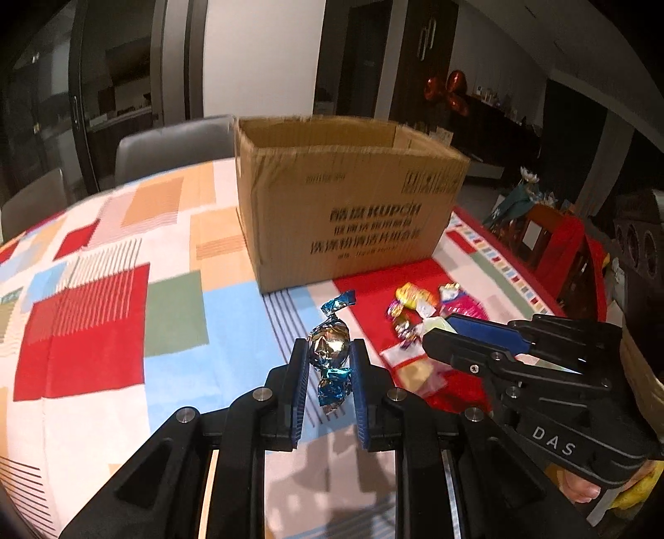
Distance from camera to point (540, 270) minus distance to point (265, 137): what is it?
9.9 inches
Which is nearer to us in this shot, point (477, 214) or point (533, 307)?
point (533, 307)
Straight-line distance, point (540, 270) to point (352, 365)?
27.6 inches
Which one is more distant from the lens: point (378, 110) or point (434, 231)?
point (378, 110)
From where this photo was taken, how far away is point (352, 365)?
4.1 inches
Measure point (434, 231) to point (477, 214), straight line.
91.7 inches
Point (533, 307) from point (265, 137), distance?
17.2 inches
